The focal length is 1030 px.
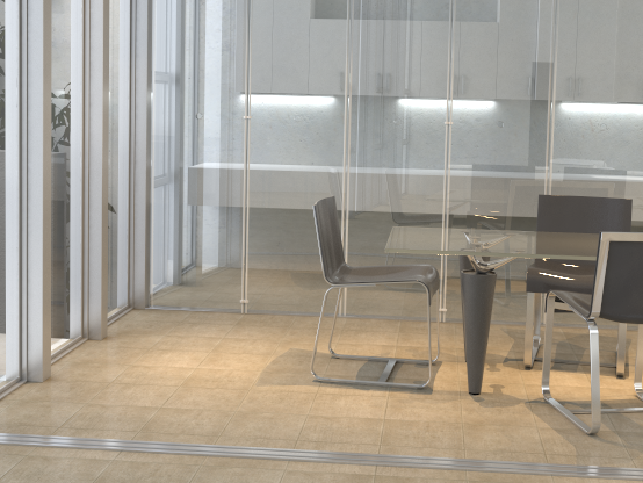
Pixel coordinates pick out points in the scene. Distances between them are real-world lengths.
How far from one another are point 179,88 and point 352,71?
1167mm

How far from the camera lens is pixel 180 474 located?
406 centimetres

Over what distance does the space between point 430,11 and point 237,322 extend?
238cm

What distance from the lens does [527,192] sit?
6.72 meters

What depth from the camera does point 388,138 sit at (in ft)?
22.2

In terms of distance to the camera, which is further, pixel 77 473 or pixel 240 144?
pixel 240 144

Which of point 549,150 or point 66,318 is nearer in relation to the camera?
point 66,318

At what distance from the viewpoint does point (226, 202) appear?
22.7 ft

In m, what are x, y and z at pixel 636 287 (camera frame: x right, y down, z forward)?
(1.39, 0.20, 4.53)

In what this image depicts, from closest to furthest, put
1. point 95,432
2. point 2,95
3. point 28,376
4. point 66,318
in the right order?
point 95,432, point 2,95, point 28,376, point 66,318

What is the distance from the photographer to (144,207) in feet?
22.9

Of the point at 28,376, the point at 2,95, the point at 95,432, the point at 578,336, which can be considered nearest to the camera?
the point at 95,432

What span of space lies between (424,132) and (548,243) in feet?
5.25

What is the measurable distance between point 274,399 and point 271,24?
108 inches

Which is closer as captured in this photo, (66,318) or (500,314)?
(66,318)

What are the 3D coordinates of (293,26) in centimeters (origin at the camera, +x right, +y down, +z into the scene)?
(-19, -142, 672)

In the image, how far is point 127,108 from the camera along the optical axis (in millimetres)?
6839

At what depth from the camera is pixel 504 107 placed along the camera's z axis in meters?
6.64

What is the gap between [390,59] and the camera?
6.69 meters

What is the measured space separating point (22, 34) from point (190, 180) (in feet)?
6.83

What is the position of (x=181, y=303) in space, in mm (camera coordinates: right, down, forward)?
(-951, 420, 7072)

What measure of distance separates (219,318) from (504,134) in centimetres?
223

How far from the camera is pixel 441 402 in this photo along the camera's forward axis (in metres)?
5.07
